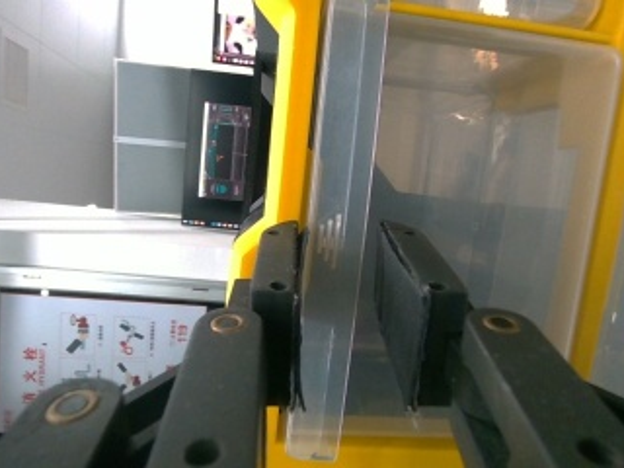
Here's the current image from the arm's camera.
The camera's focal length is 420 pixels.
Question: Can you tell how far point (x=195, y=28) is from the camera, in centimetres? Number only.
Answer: 361.2

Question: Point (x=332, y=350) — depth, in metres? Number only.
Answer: 0.089

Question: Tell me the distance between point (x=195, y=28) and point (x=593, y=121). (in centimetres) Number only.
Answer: 405.2

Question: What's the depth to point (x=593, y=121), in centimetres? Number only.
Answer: 12.2

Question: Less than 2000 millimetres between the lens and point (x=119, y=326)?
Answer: Yes.

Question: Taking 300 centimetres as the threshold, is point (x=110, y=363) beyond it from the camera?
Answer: No.

